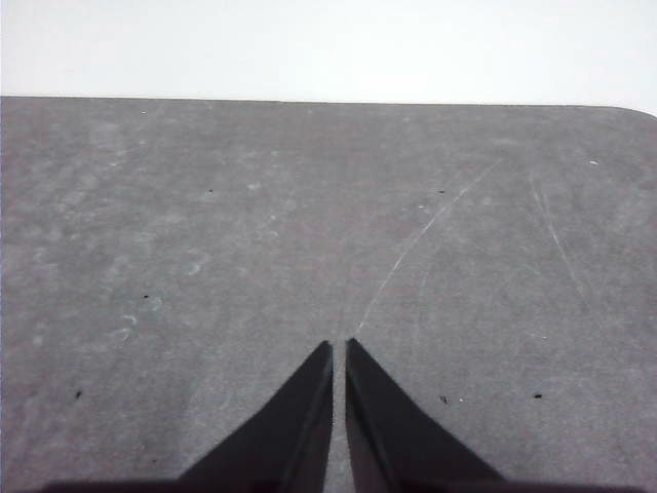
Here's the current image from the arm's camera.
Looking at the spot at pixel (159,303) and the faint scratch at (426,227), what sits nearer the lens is the spot at pixel (159,303).
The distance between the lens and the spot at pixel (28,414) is 9.4 inches.
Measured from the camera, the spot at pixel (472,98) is 27.7 inches away.
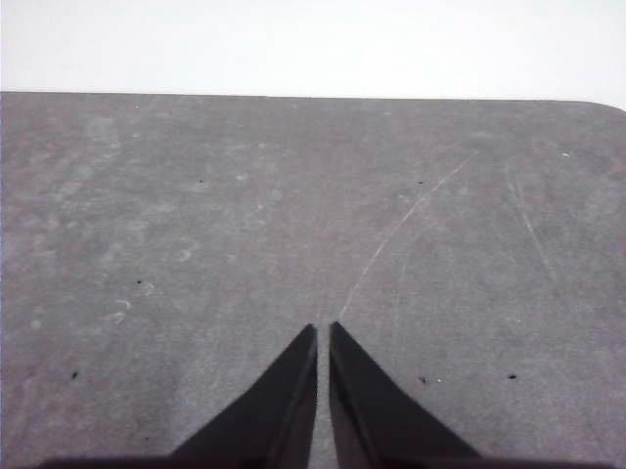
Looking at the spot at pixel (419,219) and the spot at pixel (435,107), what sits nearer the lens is the spot at pixel (419,219).
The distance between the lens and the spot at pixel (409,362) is 10.5 inches.
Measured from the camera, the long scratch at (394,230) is 15.4 inches away.
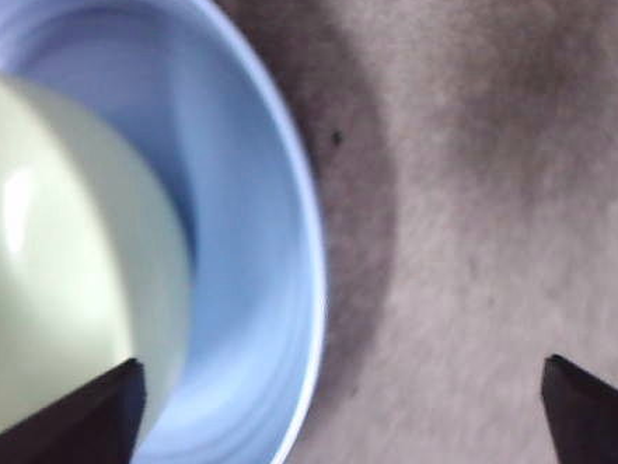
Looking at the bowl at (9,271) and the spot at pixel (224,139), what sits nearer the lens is the spot at pixel (224,139).
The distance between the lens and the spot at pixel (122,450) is 4.5 inches.
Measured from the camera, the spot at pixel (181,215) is 8.6 inches away.
